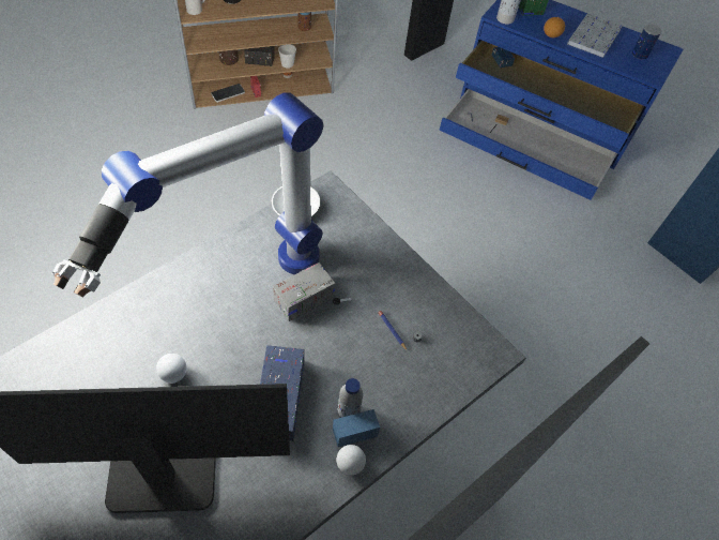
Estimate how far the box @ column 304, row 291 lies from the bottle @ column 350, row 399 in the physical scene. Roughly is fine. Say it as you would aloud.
Thirty-one centimetres

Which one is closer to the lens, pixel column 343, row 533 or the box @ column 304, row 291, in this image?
The box @ column 304, row 291

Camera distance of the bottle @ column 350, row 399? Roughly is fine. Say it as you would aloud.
One hundred thirty-two centimetres

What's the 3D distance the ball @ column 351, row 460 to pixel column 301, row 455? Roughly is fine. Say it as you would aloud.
Twelve centimetres

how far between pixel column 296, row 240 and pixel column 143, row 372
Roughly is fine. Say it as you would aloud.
Forty-seven centimetres

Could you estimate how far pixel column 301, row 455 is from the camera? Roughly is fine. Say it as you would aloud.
One hundred thirty-six centimetres

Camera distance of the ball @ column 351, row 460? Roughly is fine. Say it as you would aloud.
One hundred thirty centimetres

